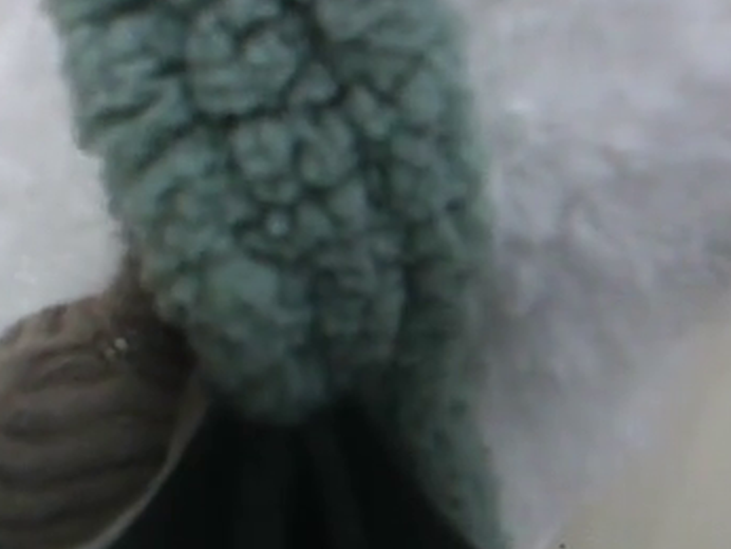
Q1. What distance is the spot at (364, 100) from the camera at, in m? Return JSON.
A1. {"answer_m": 0.101}

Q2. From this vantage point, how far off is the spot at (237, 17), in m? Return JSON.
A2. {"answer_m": 0.097}

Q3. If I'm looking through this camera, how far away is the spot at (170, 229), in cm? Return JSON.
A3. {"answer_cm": 10.0}

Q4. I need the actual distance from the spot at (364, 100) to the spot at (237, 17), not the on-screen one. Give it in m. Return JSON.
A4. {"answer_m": 0.015}

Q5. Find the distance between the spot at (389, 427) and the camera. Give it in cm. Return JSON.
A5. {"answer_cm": 11.7}

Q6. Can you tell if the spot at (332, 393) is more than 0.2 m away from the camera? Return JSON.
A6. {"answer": false}

